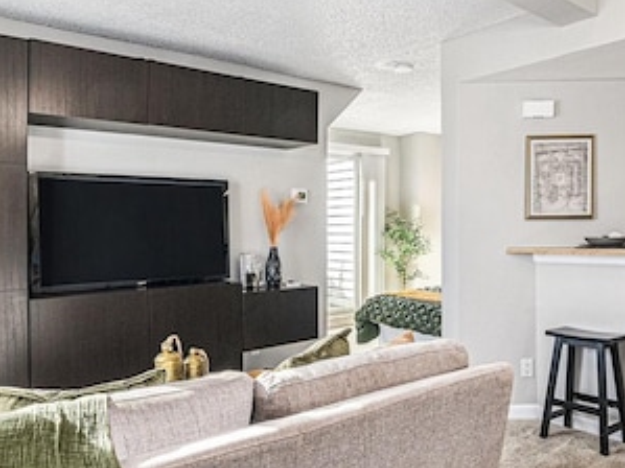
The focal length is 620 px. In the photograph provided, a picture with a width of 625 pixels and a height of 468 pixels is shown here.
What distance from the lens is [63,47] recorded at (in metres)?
3.70

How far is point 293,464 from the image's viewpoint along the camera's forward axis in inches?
59.7

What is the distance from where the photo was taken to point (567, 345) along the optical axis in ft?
11.1

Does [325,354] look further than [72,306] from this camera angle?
No

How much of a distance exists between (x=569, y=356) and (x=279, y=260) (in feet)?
7.63

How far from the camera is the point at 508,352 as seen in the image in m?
3.85

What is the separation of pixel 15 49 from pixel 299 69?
6.32ft

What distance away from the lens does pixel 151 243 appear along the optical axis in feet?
13.5

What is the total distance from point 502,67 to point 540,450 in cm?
222

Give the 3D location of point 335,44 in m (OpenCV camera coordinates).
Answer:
(0.17, -1.24, 4.05)

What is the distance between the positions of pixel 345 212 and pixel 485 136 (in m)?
3.30

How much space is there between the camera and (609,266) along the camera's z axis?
11.1 feet

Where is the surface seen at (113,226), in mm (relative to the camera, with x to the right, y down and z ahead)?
(-1197, -46, 3983)

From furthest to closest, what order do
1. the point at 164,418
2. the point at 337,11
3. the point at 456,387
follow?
the point at 337,11 > the point at 456,387 > the point at 164,418

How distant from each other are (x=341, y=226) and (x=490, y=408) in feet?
17.1

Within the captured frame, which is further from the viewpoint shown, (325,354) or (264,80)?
(264,80)

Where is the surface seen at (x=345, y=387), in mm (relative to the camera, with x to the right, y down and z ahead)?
(106, 447, 1803)

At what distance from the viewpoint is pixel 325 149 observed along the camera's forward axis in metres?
5.22

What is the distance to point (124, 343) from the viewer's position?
3.88 meters

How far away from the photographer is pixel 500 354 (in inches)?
152

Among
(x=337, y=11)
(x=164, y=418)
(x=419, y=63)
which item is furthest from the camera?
(x=419, y=63)

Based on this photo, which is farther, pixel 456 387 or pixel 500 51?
pixel 500 51

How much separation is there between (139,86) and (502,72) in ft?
7.34
